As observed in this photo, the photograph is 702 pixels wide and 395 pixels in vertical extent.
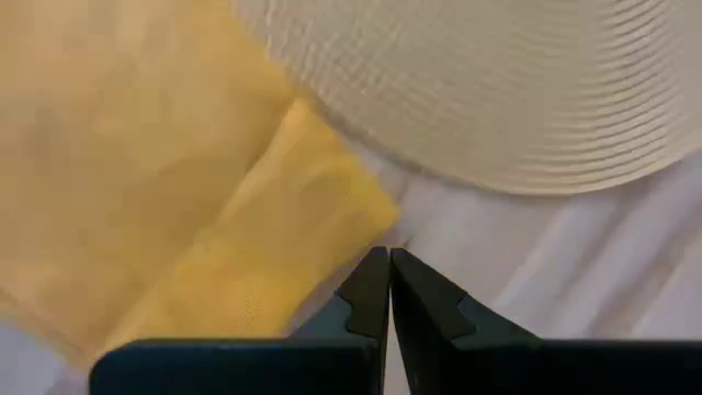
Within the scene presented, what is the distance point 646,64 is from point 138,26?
24.4 cm

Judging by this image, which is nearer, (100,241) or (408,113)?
(100,241)

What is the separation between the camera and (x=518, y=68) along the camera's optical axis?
0.169 m

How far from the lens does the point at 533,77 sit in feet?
0.569

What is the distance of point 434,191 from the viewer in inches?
6.68

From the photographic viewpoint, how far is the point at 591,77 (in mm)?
183

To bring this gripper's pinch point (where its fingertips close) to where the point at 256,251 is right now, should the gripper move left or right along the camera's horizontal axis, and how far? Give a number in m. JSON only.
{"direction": "left", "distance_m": 0.048}

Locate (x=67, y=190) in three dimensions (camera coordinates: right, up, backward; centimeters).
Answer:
(-9.7, 0.4, -12.0)

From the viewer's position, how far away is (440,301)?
7.0 centimetres

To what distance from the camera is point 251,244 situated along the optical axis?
0.137 metres

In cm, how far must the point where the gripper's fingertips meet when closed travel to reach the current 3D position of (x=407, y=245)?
6.0

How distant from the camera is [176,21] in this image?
0.119 m

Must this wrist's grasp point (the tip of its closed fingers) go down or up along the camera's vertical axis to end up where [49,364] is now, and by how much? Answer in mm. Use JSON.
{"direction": "down", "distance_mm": 42}

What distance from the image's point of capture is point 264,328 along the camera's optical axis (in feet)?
0.465

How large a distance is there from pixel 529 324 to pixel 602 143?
107 mm

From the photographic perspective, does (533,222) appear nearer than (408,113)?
No

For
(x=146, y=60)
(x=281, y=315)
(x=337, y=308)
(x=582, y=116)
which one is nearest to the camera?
(x=337, y=308)

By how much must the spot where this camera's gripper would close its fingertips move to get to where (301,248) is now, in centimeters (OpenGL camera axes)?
(-3.1, 0.0, -3.3)

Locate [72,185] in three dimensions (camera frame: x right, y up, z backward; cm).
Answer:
(-9.6, 0.5, -12.0)

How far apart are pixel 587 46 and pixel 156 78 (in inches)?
7.73

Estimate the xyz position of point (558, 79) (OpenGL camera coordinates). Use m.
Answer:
(0.104, 0.061, -0.178)

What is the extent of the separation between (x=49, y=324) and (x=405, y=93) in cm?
16.0

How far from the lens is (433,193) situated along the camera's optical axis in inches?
6.68

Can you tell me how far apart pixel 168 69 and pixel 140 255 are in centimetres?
6.6

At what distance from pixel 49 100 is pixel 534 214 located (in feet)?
0.695

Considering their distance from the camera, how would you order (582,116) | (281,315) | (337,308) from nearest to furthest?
(337,308) < (281,315) < (582,116)
